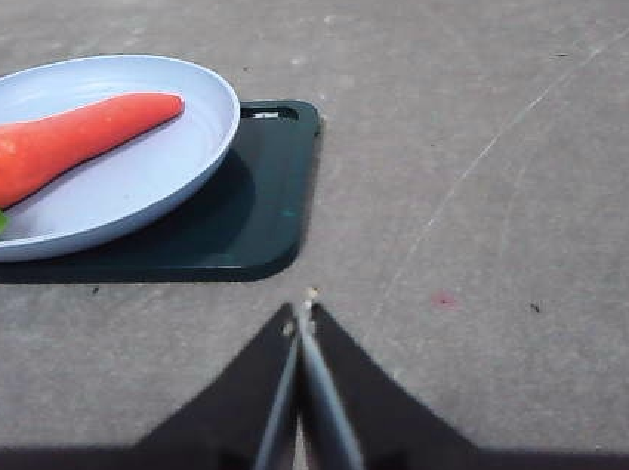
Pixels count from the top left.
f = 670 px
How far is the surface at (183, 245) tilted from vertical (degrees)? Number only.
88
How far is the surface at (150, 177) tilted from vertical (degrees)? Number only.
88
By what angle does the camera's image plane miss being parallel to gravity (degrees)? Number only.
39
